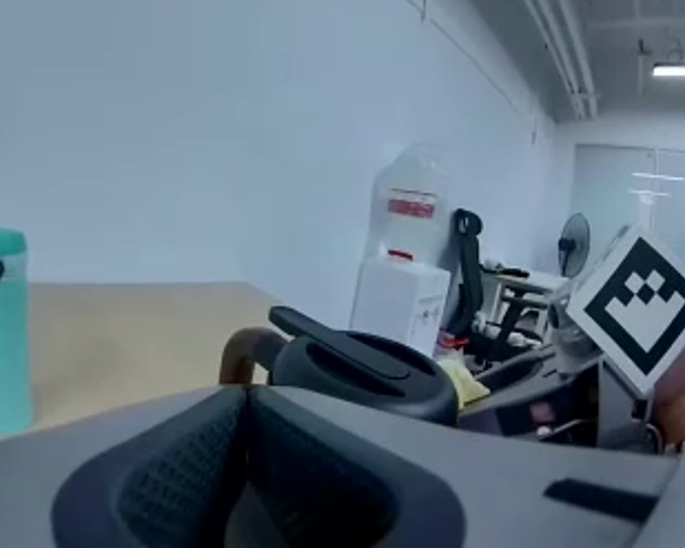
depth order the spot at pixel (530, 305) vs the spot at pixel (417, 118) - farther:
spot at pixel (530, 305)
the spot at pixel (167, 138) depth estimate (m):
0.81
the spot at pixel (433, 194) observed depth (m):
1.44
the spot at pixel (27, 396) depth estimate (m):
0.27
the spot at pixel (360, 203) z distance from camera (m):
1.49
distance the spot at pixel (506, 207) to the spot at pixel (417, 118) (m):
1.68
